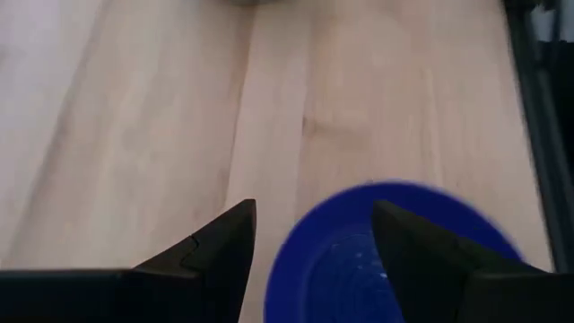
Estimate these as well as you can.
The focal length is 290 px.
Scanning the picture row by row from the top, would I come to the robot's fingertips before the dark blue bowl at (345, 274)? Yes.
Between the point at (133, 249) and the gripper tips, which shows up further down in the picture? The point at (133, 249) is further down in the picture.
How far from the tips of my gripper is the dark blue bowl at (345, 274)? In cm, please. I'd put it at 8.0 centimeters.
